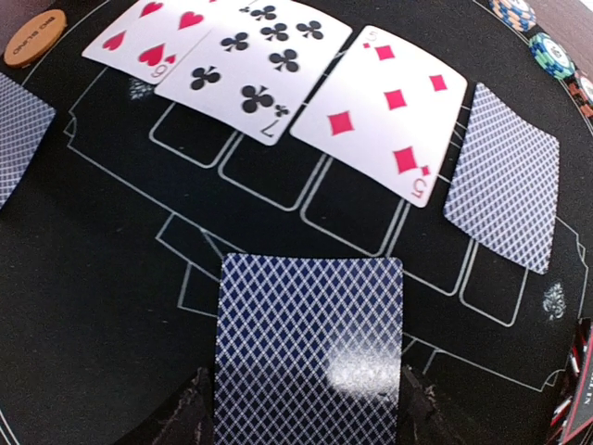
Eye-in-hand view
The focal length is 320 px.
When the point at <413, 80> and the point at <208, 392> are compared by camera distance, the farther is the point at <413, 80>.
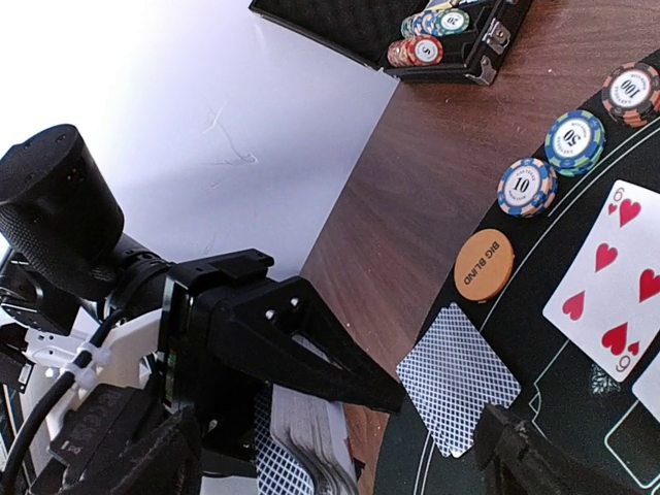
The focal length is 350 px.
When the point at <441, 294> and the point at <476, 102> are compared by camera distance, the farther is the point at <476, 102>.
